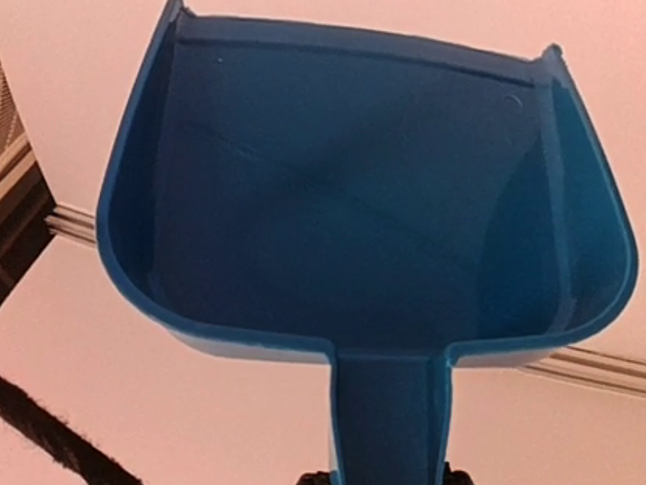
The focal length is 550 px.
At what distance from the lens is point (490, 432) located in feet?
1.863

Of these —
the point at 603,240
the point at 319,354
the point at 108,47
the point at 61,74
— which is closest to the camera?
the point at 319,354

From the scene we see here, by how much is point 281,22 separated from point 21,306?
2.254 ft

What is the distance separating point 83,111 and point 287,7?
32.0cm

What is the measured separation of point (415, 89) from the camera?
153 millimetres

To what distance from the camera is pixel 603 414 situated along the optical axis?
57.1 centimetres

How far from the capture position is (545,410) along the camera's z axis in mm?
580

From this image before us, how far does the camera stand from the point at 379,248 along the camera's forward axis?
0.130 m

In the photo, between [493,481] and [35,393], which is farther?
[35,393]

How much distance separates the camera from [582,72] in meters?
0.358

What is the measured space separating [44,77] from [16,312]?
321 mm

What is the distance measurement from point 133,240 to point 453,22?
1.084ft

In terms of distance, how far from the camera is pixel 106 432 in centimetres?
57.1

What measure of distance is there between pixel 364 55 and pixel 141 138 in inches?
2.80

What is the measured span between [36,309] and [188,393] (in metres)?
0.262

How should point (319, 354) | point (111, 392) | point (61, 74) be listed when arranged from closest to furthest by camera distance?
point (319, 354) → point (61, 74) → point (111, 392)

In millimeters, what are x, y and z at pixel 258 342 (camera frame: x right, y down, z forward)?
(-11, 17, 93)

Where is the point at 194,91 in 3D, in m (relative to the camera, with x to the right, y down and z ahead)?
(-0.035, -0.040, 0.143)

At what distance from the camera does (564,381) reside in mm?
605

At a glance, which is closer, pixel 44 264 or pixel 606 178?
pixel 606 178

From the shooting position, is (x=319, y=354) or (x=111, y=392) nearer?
(x=319, y=354)

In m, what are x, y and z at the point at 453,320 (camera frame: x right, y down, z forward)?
(0.030, 0.018, 0.123)

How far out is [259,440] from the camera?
22.43 inches
